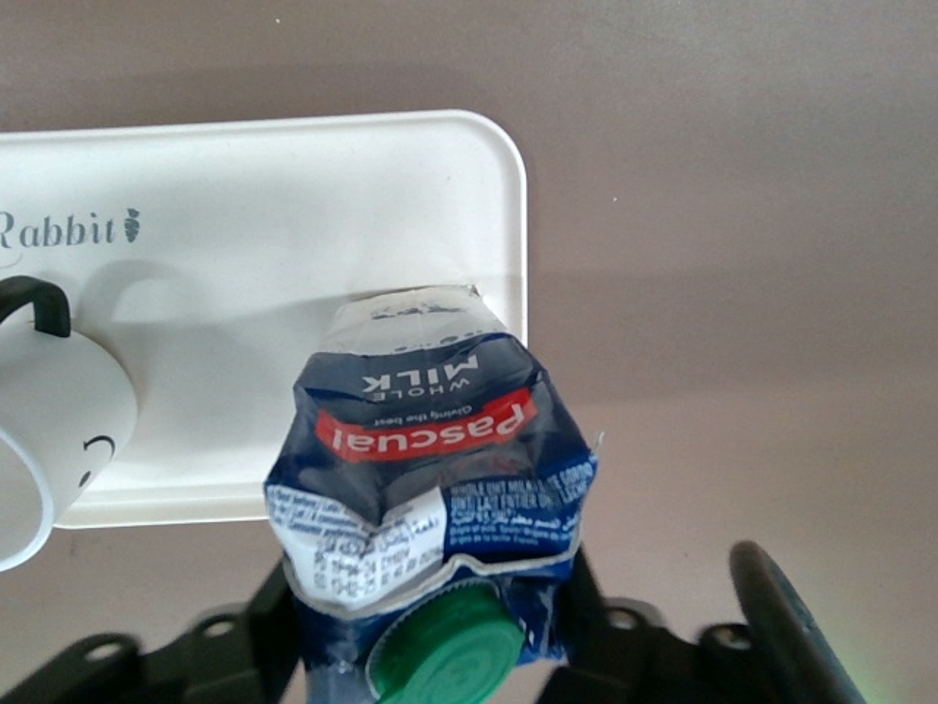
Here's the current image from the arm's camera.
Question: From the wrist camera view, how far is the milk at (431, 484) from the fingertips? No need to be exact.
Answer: 53 mm

